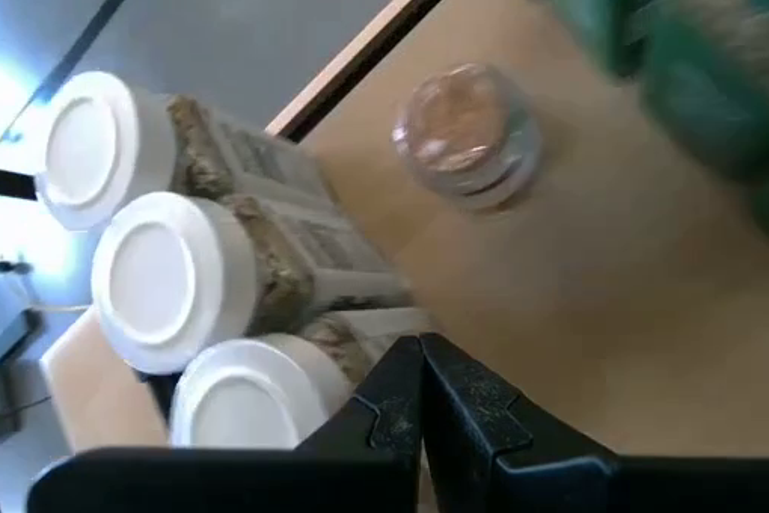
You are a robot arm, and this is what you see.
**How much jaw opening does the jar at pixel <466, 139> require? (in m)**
approximately 0.045 metres

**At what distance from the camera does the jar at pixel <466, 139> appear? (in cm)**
approximately 13.6 centimetres

